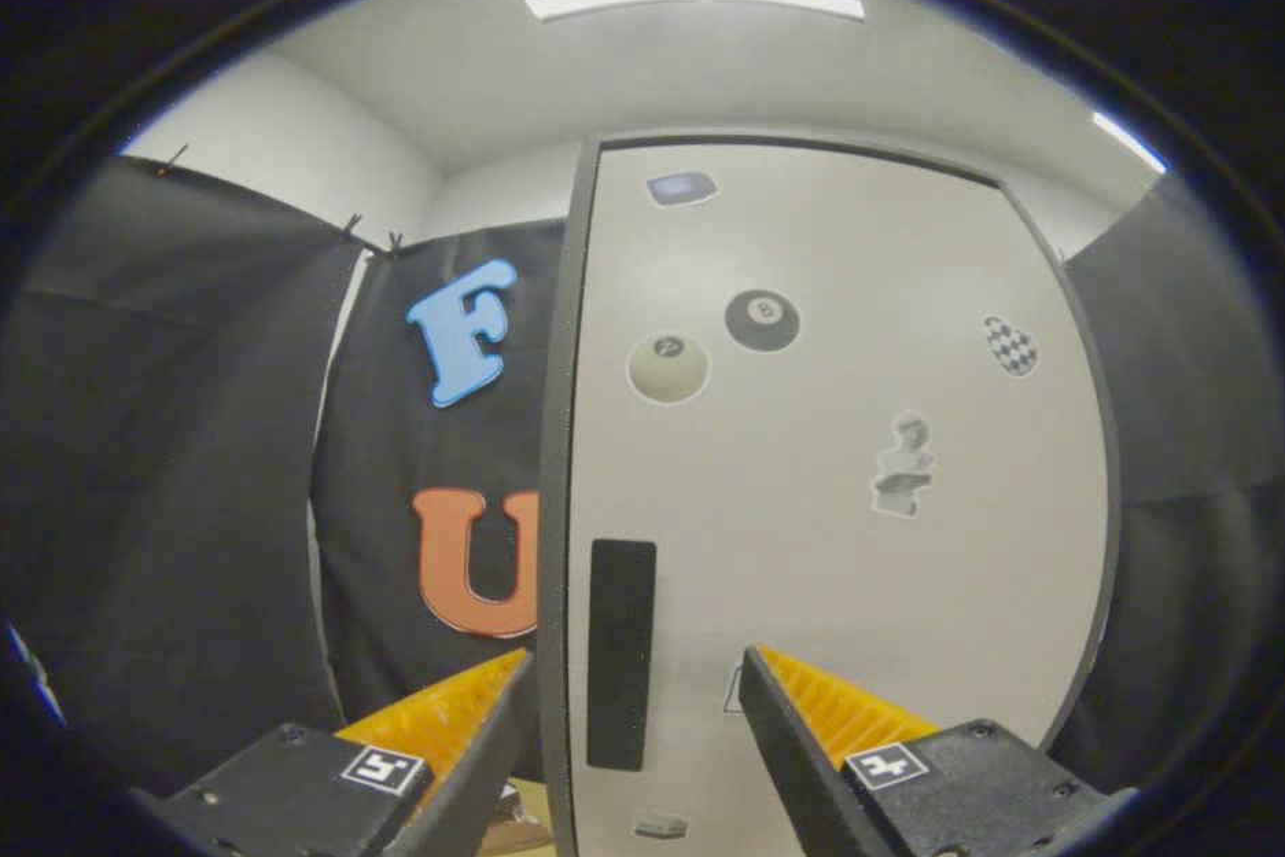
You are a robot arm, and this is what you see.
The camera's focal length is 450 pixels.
Could you tell me the width of the cue ball at (667, 366)? [centimetres] Round it.
4 cm
Work out which of the small square black-and-white marker at (385, 769) and the shoe cabinet at (834, 532) is closer to the camera.
The small square black-and-white marker
Length of the straight line joining the cue ball at (667, 366) and the shoe cabinet at (834, 532)? [centimetres] Round it.
14 cm
Camera-to-cue ball at (667, 366) range? [centimetres] Round it.
24 cm
